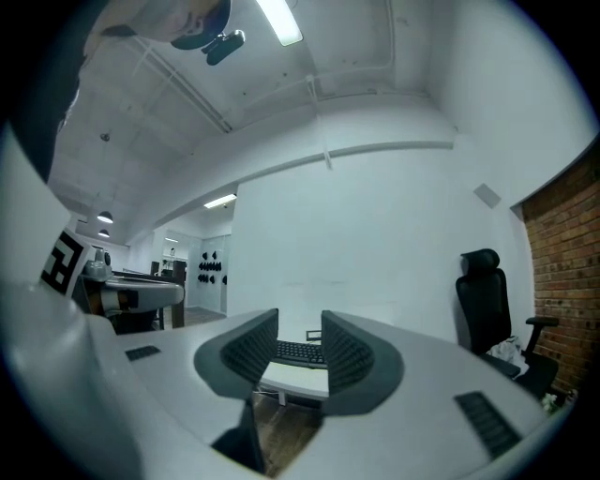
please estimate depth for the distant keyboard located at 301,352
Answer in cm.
47.4
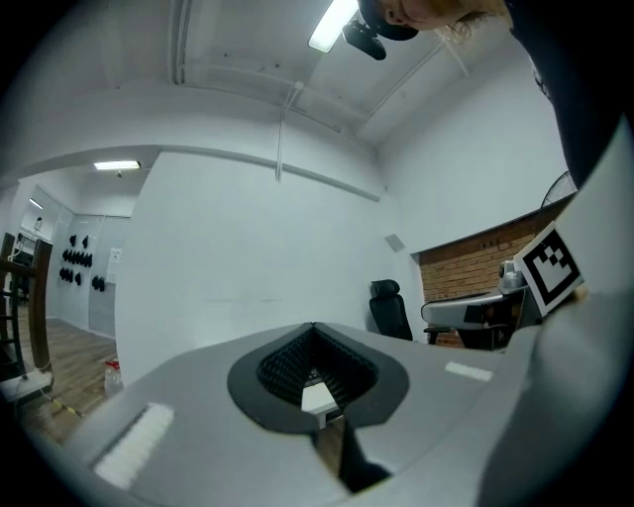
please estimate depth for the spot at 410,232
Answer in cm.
153.8
